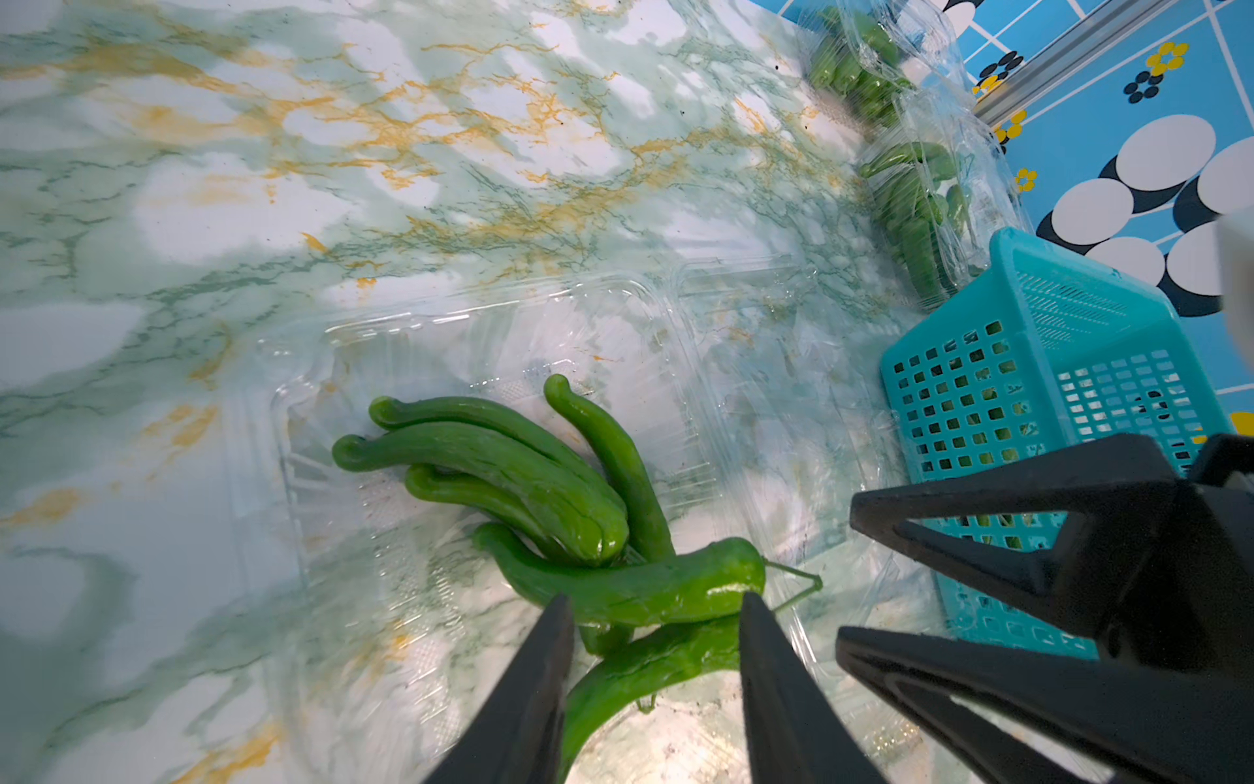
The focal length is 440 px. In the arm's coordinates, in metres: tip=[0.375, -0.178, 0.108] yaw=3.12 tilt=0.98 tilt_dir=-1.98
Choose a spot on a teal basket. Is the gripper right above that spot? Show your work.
Teal basket: pixel (1073, 319)
Spot straight below the gripper: (526, 596)
Error right in the image ≈ 0.398 m
Error up in the image ≈ 0.180 m
Image right, in the arm's axes = (cos(yaw), sin(yaw)) = (cos(3.12), sin(3.12)) = (-1.000, 0.022)
Image up, in the arm's axes = (-sin(yaw), cos(yaw)) = (-0.022, -1.000)
Move = error right × image right + error up × image up = 0.398 × (-1.000, 0.022) + 0.180 × (-0.022, -1.000) = (-0.402, -0.171) m
Goal = tip + move = (0.375, -0.178) + (-0.402, -0.171) = (-0.027, -0.349) m
Length of the move = √((-0.402)² + (-0.171)²) = 0.437 m
Lined up (within 0.02 m)? 0.437 ≥ 0.02, so no
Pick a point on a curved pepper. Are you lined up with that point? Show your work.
Curved pepper: pixel (577, 515)
Spot straight below the gripper: (526, 596)
Error right in the image ≈ 0.004 m
Error up in the image ≈ 0.025 m
Image right, in the arm's axes = (cos(yaw), sin(yaw)) = (cos(3.12), sin(3.12)) = (-1.000, 0.022)
Image up, in the arm's axes = (-sin(yaw), cos(yaw)) = (-0.022, -1.000)
Move = error right × image right + error up × image up = 0.004 × (-1.000, 0.022) + 0.025 × (-0.022, -1.000) = (-0.005, -0.025) m
Goal = tip + move = (0.375, -0.178) + (-0.005, -0.025) = (0.370, -0.203) m
Length of the move = √((-0.005)² + (-0.025)²) = 0.025 m
Lined up (within 0.02 m)? 0.025 ≥ 0.02, so no
